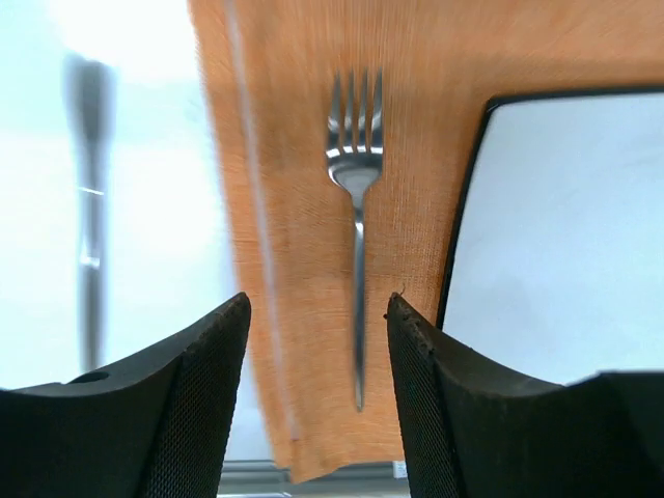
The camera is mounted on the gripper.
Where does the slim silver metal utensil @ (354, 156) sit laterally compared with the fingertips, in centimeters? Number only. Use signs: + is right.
1.6
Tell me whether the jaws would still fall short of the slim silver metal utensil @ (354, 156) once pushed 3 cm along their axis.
yes
